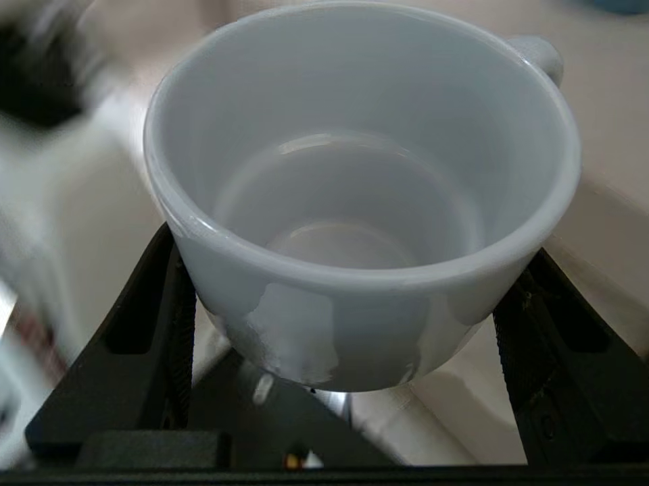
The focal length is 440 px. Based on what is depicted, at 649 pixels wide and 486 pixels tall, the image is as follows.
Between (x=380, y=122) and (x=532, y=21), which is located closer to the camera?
(x=380, y=122)

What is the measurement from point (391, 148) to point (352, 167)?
0.042 feet

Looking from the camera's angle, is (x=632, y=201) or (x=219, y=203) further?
(x=632, y=201)

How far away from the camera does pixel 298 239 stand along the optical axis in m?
0.133

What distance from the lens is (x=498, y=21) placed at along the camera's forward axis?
490 mm

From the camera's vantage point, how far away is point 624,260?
1.287ft

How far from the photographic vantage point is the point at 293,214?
0.133 m

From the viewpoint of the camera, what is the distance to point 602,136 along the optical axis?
1.272 feet

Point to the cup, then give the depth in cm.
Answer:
[362, 203], 13.5 cm

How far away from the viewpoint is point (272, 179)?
127 millimetres

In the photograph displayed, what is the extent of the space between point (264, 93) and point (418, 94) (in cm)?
4.1

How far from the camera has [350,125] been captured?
128 millimetres

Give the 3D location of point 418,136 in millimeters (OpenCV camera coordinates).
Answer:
(26, -30, 123)

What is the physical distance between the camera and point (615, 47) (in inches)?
17.93

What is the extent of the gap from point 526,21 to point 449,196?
473mm

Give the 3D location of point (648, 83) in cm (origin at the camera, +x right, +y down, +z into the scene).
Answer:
(30.5, -15.0, 42.2)

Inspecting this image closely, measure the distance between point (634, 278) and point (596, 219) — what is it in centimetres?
6.3

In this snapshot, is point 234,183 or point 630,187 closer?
point 234,183
